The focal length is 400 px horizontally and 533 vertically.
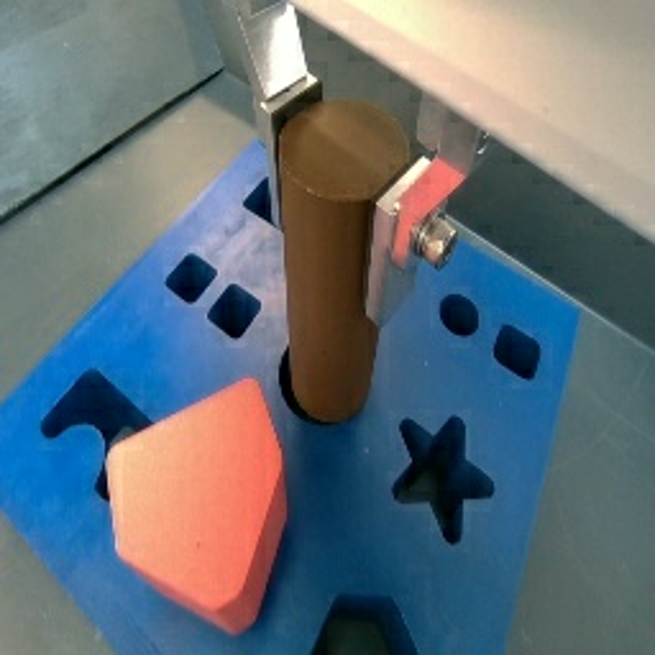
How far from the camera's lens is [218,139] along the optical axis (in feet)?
1.213

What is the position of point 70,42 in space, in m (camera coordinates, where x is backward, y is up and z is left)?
(-0.343, 0.186, 0.216)

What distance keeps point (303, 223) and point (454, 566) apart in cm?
12.2

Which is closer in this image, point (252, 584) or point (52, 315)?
point (252, 584)

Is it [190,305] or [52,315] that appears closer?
[190,305]

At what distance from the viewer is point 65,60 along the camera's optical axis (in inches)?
13.37

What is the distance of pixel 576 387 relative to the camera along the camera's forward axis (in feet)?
0.857

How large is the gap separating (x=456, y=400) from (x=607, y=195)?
14.2 cm

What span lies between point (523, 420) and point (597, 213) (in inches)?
5.89

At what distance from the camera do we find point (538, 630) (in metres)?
0.197

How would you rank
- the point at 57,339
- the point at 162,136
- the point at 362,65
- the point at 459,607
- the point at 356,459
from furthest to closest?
the point at 162,136
the point at 362,65
the point at 57,339
the point at 356,459
the point at 459,607

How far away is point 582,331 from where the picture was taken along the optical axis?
28.3cm

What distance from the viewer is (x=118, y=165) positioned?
0.350 m

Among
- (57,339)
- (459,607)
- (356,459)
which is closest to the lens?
(459,607)

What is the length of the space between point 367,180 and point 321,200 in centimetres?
1.4

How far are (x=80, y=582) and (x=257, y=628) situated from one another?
0.071 metres

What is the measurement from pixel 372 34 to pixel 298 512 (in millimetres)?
139

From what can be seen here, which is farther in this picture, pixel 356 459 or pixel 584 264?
pixel 584 264

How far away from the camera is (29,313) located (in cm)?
27.4

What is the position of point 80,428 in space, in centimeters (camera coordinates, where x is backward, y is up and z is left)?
(-18.5, -3.6, 11.2)

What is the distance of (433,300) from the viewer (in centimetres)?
22.6

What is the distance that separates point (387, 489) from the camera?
0.177 m

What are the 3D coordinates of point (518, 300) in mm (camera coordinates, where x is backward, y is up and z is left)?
(-228, 12, -114)
